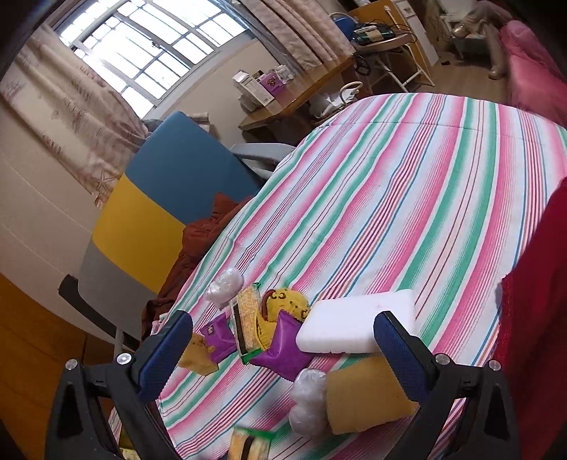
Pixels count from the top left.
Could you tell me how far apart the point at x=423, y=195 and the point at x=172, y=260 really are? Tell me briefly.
The distance is about 96.4 centimetres.

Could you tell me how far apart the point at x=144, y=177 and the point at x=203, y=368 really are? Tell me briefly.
The distance is about 84.6 centimetres.

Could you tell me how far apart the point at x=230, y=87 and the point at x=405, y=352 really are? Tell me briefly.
The distance is about 135.5 centimetres.

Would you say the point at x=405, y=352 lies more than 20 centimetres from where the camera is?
No

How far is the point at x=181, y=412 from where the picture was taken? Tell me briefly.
26.6 centimetres or so.

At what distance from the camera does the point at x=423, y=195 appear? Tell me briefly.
The camera is 20.7 centimetres from the point at x=423, y=195.

